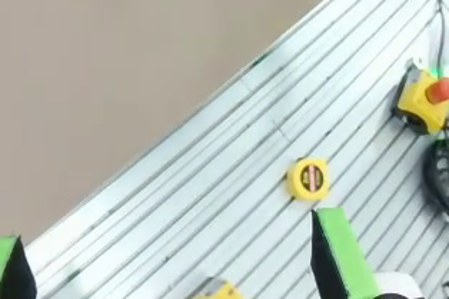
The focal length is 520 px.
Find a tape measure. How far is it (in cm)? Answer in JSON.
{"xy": [308, 178], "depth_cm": 70.5}
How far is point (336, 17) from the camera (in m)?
0.820
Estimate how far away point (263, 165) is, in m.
0.708
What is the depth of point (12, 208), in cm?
45.9
